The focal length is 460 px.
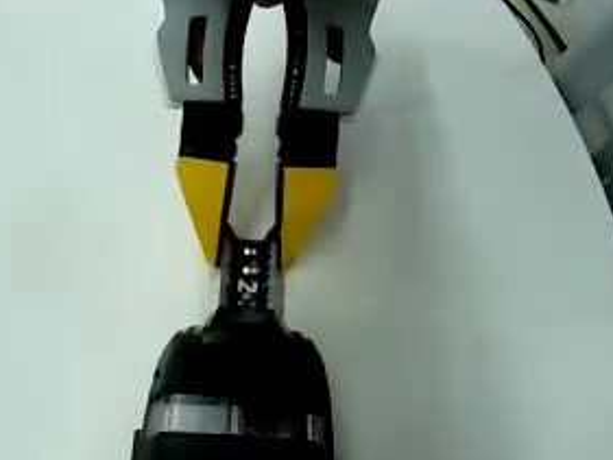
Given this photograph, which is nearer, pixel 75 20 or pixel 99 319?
pixel 99 319

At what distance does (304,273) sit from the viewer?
21.2cm

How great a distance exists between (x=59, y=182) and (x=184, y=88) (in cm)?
10.3

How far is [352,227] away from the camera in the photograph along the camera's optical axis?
23.1 cm

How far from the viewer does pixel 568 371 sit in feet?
0.67

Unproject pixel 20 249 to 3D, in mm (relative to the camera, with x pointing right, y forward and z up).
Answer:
(-141, 199, -6)

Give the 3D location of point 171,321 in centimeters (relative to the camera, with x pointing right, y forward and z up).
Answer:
(-5.8, 19.0, -3.9)

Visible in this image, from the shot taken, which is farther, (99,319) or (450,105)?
(450,105)

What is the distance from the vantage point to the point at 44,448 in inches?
5.90

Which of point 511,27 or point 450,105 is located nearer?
point 450,105

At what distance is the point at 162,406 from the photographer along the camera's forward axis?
85 millimetres

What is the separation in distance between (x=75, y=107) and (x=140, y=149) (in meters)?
0.06

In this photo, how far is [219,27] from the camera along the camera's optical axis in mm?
167

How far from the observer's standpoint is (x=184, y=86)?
0.17 metres

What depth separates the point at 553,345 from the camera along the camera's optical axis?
21.2cm

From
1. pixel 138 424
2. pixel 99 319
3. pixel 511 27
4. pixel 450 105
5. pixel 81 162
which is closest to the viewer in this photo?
pixel 138 424

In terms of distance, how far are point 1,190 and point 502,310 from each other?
0.907 feet

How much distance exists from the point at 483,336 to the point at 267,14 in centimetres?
28.1

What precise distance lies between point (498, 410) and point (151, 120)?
9.48 inches

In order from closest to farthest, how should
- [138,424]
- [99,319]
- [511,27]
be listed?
1. [138,424]
2. [99,319]
3. [511,27]

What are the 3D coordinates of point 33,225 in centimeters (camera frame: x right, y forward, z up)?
(-13.8, 20.7, 0.6)

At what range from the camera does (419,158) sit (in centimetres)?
26.6

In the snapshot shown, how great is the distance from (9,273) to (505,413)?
0.25m
